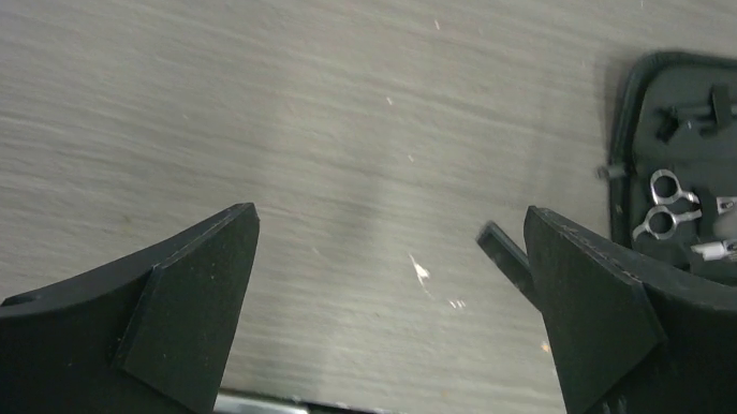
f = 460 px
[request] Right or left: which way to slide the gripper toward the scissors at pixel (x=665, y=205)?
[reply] right
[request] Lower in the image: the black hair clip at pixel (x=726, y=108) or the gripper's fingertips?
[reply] the gripper's fingertips
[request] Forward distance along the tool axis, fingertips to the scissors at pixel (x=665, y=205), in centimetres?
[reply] approximately 12.9 centimeters
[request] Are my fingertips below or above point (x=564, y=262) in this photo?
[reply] above
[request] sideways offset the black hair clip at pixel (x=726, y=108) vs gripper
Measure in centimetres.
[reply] right 27.0 centimeters
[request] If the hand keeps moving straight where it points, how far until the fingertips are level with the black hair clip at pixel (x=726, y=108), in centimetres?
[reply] approximately 18.7 centimeters
